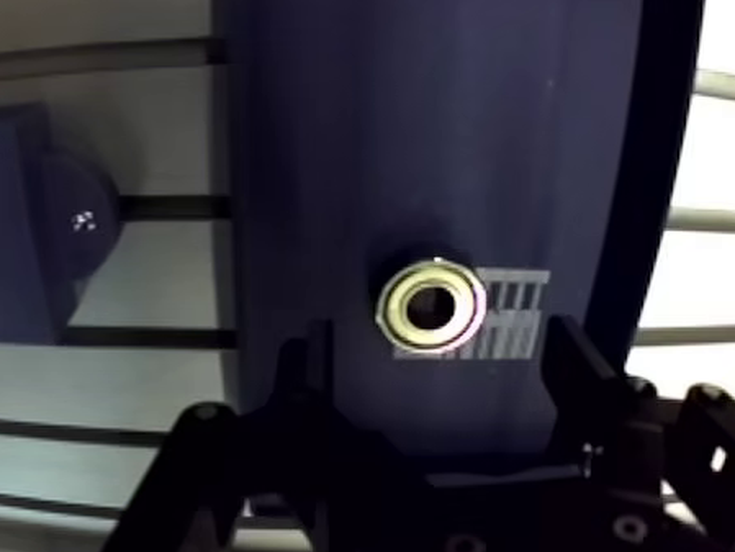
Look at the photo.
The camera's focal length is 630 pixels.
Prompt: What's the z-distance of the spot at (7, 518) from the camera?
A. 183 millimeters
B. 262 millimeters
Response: B. 262 millimeters

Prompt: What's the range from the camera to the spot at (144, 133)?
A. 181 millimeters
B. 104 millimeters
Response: A. 181 millimeters

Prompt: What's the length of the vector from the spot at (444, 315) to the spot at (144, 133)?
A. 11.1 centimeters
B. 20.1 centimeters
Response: A. 11.1 centimeters

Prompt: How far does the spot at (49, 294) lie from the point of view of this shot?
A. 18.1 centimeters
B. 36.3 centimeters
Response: A. 18.1 centimeters

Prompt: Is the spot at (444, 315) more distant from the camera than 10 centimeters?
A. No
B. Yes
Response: B. Yes

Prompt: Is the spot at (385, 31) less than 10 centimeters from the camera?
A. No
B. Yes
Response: A. No

